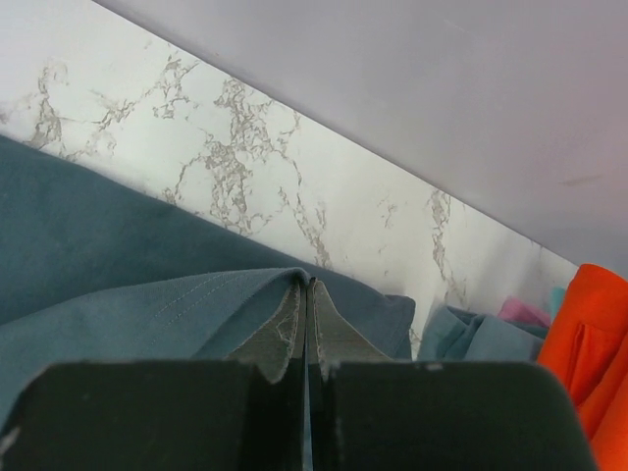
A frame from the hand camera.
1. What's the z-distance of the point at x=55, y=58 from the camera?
That's 21.5 cm.
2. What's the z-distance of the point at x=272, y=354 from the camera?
That's 8.0 cm.
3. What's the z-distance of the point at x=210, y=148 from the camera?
That's 23.8 cm.
